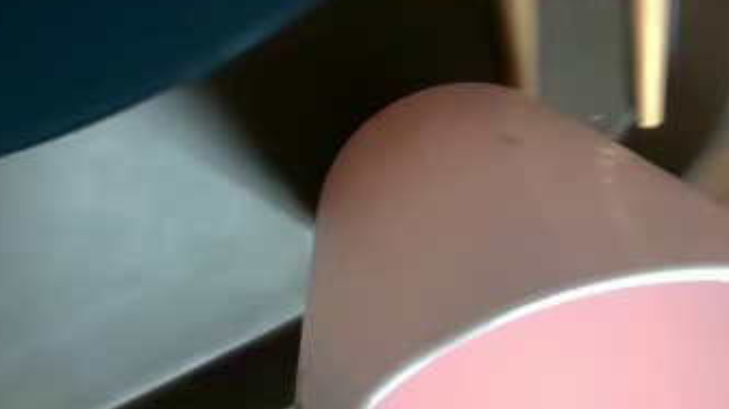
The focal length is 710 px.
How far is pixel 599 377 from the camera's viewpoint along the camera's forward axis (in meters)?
0.127

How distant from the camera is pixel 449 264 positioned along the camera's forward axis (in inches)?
3.06

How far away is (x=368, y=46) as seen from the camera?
0.453 ft

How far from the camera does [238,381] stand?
0.171m

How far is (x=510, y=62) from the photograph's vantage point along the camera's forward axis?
15.3cm

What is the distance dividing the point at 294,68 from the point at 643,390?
0.270 ft

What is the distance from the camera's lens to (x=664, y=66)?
16.9 centimetres

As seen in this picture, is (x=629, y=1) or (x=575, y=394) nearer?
(x=575, y=394)

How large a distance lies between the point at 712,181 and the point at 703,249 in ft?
0.489

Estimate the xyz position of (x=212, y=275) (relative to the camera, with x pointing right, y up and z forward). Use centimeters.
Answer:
(-3.3, -1.5, 15.2)

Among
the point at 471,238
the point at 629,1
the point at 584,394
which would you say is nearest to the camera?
the point at 471,238

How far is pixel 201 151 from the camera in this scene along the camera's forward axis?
136mm

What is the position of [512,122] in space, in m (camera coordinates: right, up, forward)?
(0.024, 0.013, 0.118)

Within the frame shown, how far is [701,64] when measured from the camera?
0.168 meters

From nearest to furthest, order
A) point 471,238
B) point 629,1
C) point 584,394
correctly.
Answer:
point 471,238 < point 584,394 < point 629,1

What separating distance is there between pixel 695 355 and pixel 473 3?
0.075 metres

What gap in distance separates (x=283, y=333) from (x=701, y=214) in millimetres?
106

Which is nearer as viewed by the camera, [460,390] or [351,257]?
[351,257]

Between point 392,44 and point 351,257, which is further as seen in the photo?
point 392,44

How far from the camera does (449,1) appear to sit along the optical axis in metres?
0.139

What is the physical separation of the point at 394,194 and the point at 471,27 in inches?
2.19

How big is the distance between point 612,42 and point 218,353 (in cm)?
11.3

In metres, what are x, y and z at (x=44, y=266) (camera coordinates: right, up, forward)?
(-0.064, -0.012, 0.135)
